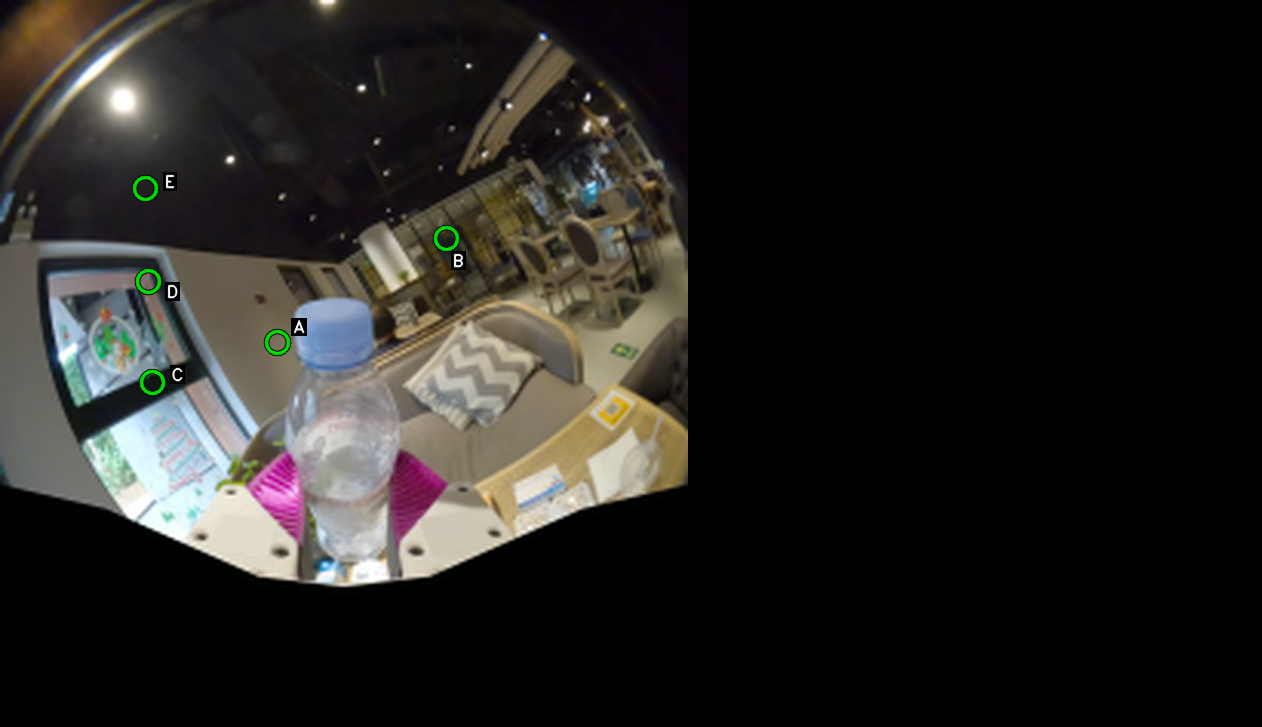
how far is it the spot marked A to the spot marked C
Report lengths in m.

roughly 1.50 m

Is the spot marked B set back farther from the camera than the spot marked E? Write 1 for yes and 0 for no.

1

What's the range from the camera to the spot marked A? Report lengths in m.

Close to 2.69 m.

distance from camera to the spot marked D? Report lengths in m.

Maybe 1.54 m.

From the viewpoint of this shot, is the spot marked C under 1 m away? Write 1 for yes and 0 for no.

0

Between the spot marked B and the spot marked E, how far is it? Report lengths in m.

Looks like 5.52 m.

